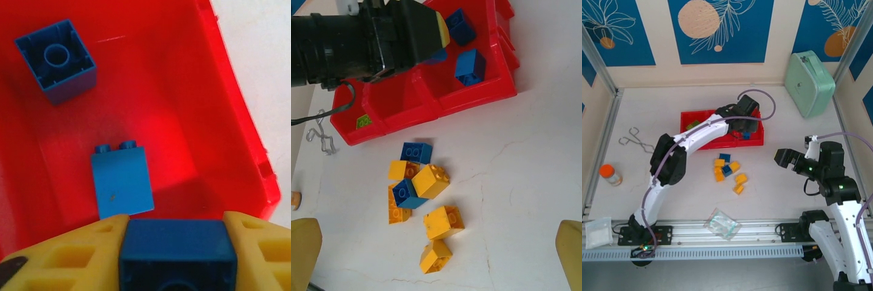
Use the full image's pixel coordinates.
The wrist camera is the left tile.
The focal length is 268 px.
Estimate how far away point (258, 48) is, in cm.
23.4
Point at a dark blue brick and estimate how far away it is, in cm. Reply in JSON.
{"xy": [176, 254], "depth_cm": 6.9}
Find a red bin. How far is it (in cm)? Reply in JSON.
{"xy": [241, 134], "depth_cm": 13.4}
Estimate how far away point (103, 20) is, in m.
0.168
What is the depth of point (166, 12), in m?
0.167
